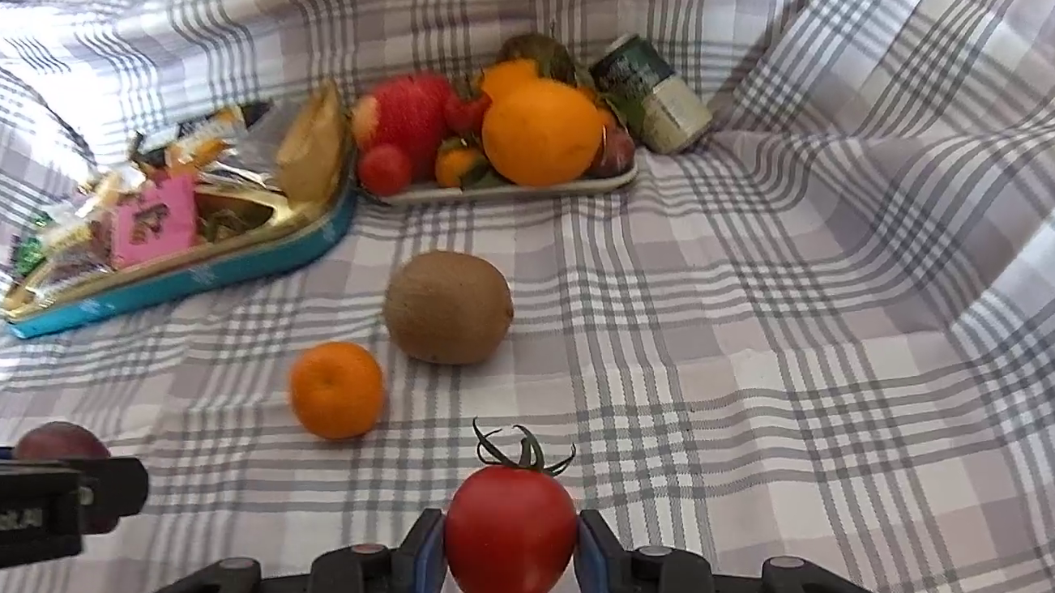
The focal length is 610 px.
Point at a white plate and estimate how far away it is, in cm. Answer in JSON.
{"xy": [419, 194], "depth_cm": 38.0}
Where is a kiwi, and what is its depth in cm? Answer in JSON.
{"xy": [446, 310], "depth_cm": 26.2}
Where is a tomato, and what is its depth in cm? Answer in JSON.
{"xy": [509, 522], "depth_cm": 12.7}
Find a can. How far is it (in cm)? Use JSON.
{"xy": [630, 69], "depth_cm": 40.9}
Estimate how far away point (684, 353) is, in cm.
27.6
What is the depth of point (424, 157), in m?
0.378
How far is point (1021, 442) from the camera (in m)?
0.201
